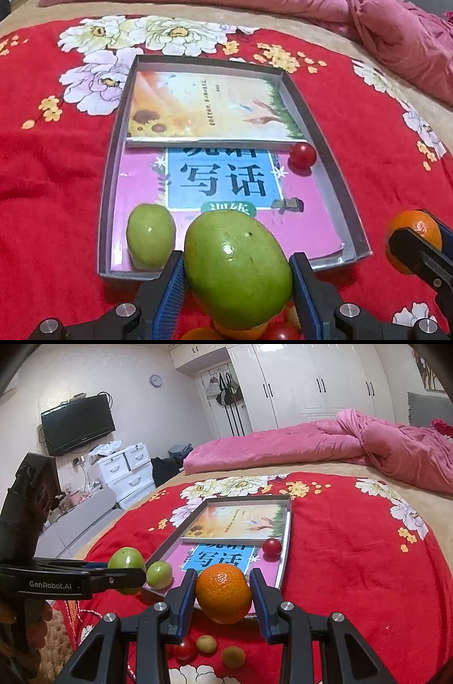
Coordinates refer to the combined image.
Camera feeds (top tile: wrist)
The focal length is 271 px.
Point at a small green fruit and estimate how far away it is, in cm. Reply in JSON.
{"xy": [150, 235], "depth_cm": 17.7}
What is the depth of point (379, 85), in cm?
46.9
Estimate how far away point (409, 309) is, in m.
0.22
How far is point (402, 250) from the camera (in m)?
0.13
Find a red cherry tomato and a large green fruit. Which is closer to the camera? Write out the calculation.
Red cherry tomato: pixel (302, 155), depth ≈ 28.9 cm
Large green fruit: pixel (238, 268), depth ≈ 9.4 cm
Comparison: 9.4 < 28.9
Closer: large green fruit
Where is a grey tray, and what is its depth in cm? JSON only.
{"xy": [338, 187], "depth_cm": 27.1}
